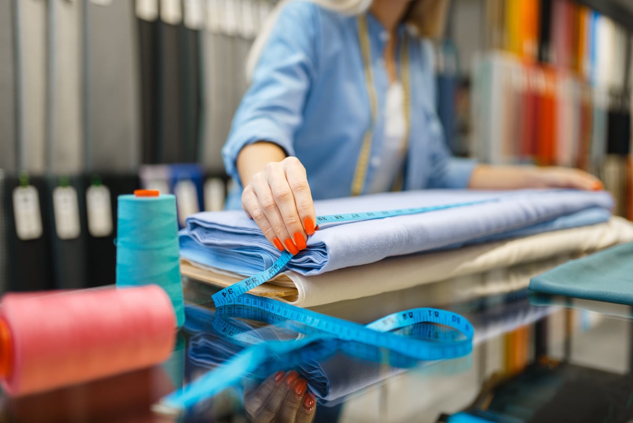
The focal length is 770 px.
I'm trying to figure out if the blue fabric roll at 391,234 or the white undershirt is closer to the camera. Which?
the blue fabric roll

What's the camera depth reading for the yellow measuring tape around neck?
about 140.5cm

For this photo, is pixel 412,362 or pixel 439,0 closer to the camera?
pixel 412,362

